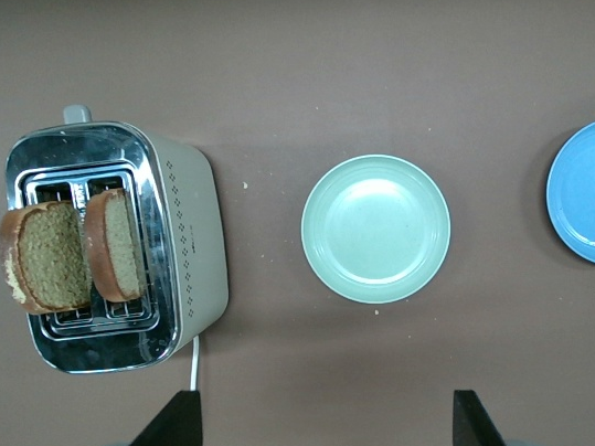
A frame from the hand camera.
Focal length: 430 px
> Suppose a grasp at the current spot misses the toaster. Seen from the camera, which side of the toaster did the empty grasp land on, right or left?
right
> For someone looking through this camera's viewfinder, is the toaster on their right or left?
left
